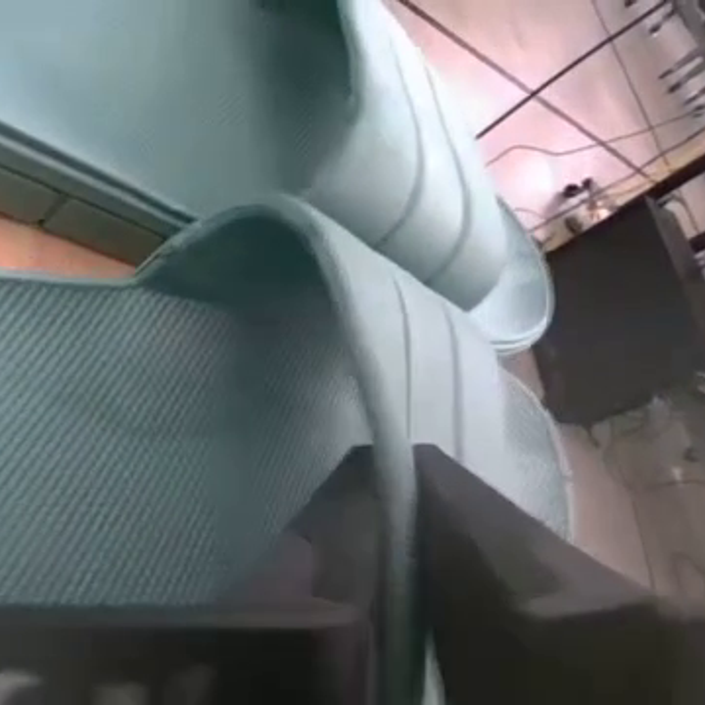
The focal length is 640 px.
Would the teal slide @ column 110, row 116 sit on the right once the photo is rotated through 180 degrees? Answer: yes
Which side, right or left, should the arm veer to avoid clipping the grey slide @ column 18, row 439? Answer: right
